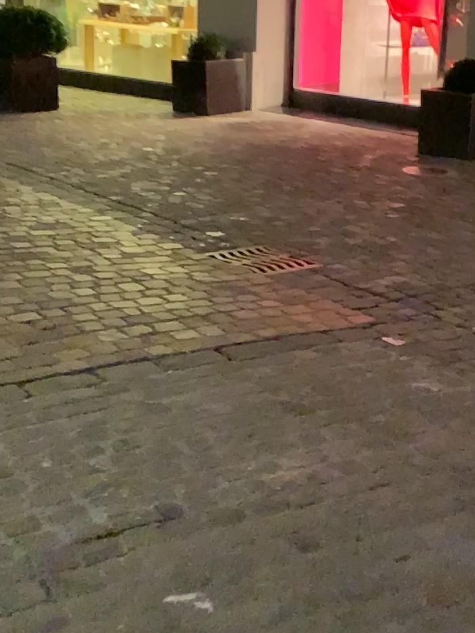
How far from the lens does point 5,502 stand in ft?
8.85

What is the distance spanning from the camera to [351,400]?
3353mm

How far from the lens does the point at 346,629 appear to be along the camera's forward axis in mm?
2158

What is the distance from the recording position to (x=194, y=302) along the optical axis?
171 inches

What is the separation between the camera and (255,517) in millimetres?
2614

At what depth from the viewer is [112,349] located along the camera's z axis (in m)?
3.79

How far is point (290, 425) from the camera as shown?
315 cm

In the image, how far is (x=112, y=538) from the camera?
8.25ft

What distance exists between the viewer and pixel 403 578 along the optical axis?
7.69 feet
